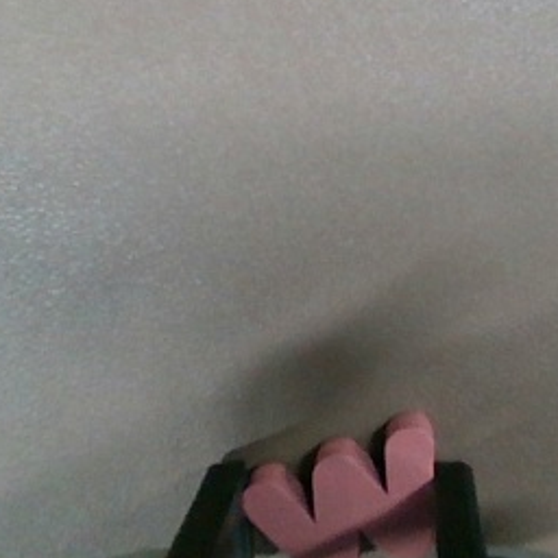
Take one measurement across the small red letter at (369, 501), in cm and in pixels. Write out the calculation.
Actual size: about 3.2 cm
Edges: (267, 539), (433, 478)
Size in the image = sqrt((433 - 267)^2 + (539 - 478)^2) = 177 px
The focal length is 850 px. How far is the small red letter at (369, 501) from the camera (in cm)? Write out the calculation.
Depth = focal length * actual size / size in the image = 850 * 3.2 / 177 = 15.4 cm
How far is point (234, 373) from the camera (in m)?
0.15
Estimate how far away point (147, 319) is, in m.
0.15
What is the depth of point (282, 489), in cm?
14.9
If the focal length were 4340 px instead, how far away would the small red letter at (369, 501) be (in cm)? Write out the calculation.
Depth = focal length * actual size / size in the image = 4340 * 3.2 / 177 = 78.5 cm
